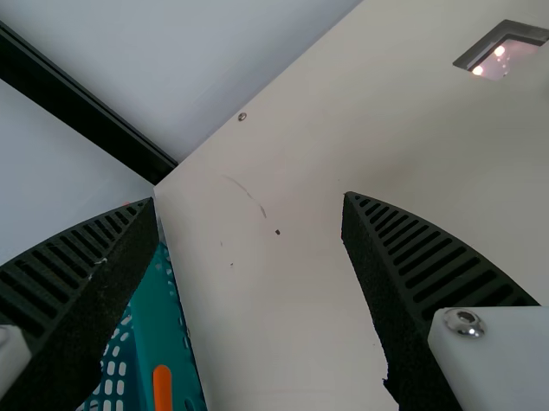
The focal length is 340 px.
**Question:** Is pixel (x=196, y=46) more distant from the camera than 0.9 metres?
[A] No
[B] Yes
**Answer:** [A]

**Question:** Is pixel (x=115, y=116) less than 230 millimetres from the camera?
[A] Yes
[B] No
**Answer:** [B]

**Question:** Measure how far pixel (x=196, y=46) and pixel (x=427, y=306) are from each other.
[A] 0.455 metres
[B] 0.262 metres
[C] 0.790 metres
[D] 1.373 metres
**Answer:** [A]

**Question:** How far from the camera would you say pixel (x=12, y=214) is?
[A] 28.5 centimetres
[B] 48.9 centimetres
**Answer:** [B]

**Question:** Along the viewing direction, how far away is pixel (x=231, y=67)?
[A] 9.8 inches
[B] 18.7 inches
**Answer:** [B]

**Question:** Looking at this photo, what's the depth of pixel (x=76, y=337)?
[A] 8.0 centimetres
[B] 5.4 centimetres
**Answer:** [A]

